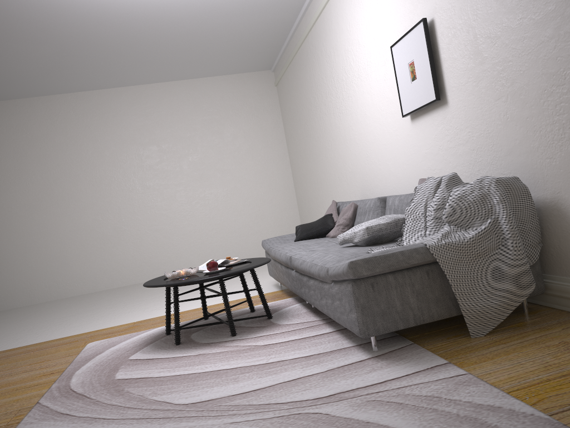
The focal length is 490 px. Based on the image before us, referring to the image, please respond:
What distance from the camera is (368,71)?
15.2ft

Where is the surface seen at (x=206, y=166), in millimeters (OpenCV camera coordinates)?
(-1673, -808, 8374)

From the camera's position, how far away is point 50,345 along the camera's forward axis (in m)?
4.16

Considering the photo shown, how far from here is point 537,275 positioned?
2632 millimetres

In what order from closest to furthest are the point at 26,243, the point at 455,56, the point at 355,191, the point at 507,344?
the point at 507,344 < the point at 455,56 < the point at 355,191 < the point at 26,243

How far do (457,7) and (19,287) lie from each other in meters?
7.51

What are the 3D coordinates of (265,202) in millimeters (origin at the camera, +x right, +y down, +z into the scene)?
(-678, -208, 8588)

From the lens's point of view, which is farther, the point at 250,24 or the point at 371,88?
the point at 250,24

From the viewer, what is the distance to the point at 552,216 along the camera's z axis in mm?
2618

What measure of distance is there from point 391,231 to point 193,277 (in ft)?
4.56

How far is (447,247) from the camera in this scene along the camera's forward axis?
8.08 feet

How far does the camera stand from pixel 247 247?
27.9 feet

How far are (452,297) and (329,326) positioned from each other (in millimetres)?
890

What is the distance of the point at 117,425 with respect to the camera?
212cm

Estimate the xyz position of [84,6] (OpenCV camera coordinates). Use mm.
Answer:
(-2275, -2145, 5089)

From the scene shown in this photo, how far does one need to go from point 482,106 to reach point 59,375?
3.15 m

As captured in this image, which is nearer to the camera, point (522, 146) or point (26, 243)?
point (522, 146)

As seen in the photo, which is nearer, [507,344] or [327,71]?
[507,344]

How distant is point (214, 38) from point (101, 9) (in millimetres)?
1723

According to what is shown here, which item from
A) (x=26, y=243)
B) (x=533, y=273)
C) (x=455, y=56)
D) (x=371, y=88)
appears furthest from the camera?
(x=26, y=243)

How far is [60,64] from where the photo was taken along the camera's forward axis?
6.61m

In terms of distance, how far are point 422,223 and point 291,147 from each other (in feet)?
18.7

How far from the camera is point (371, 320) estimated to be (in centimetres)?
242
